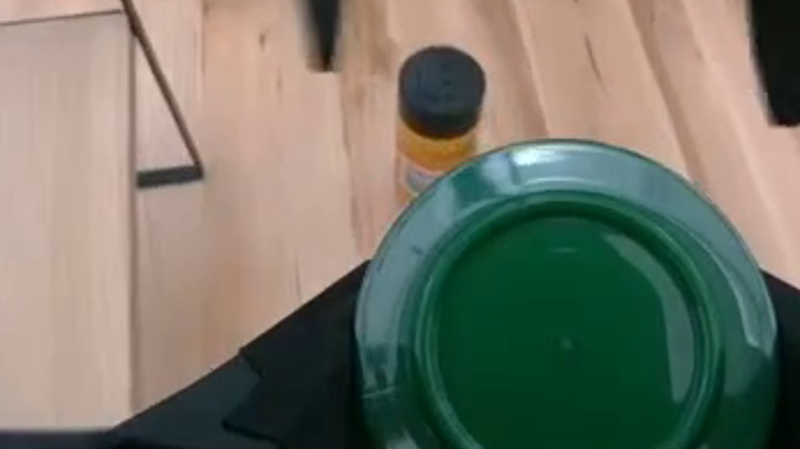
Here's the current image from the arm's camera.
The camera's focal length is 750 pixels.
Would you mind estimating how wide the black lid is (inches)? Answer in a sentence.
To grasp the black lid, the gripper must open about 1.6 inches.
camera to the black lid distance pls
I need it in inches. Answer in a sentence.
The black lid lies at roughly 14.8 inches from the camera.
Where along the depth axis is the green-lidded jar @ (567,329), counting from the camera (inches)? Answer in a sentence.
In this image, the depth of the green-lidded jar @ (567,329) is roughly 3.0 inches.
